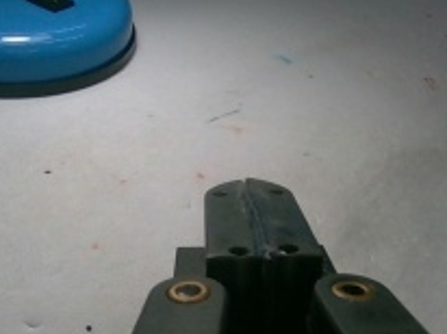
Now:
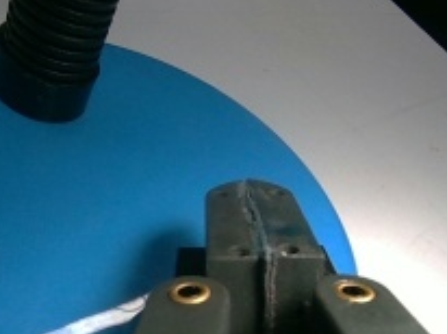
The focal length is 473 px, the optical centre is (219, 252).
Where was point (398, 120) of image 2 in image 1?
out of view
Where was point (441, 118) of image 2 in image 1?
out of view
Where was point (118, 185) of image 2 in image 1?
out of view
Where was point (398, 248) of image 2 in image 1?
[207, 26]
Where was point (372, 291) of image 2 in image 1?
on the gripper
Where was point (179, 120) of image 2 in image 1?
out of view
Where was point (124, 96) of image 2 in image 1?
out of view
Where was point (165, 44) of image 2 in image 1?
out of view
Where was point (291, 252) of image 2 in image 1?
on the gripper
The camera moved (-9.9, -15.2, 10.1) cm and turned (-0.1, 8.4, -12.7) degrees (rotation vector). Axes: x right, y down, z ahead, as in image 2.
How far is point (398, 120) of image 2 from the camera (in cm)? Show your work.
In image 1: out of view, so can't triangulate
Estimated depth ≈ 29.8 cm
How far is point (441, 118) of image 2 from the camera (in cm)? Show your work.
In image 1: out of view, so can't triangulate
Estimated depth ≈ 33.9 cm
